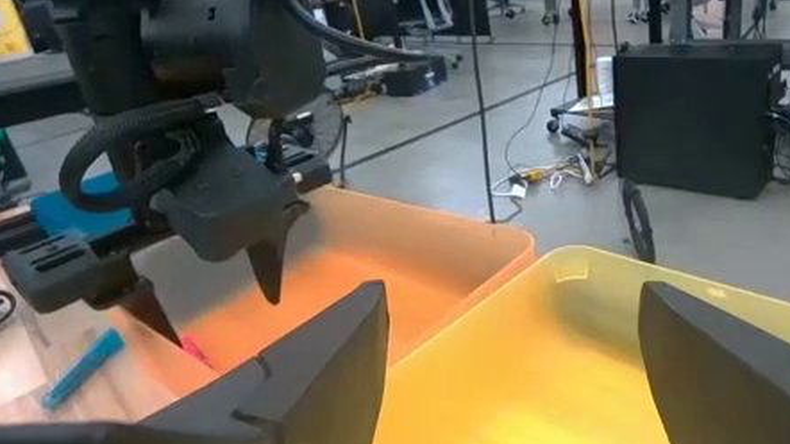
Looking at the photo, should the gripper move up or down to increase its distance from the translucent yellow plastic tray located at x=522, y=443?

up

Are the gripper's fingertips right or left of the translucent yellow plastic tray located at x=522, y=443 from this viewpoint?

left

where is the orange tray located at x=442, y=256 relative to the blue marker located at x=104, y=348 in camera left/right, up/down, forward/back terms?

24.9 cm to the right, then 6.8 cm up, then 0.2 cm back

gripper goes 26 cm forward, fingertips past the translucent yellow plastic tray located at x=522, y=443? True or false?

true

